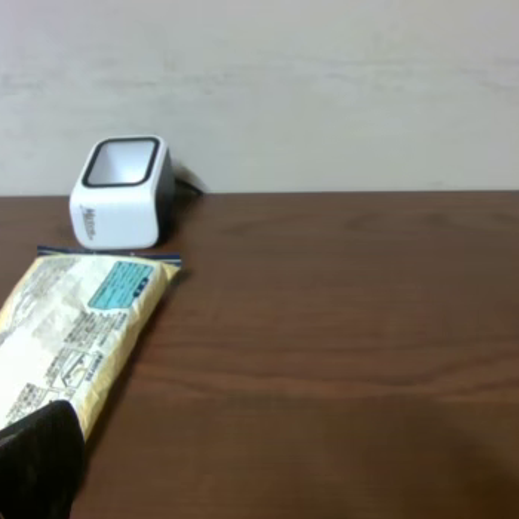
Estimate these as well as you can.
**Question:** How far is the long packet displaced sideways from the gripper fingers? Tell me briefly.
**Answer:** Estimate: 17.9 cm to the left.

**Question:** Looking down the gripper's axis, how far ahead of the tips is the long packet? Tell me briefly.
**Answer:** Estimated 19.5 cm.

